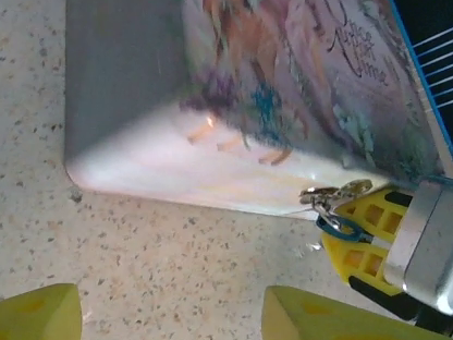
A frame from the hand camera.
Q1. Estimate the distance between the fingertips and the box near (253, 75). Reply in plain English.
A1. The distance separating the box near (253, 75) from the fingertips is 9.5 centimetres.

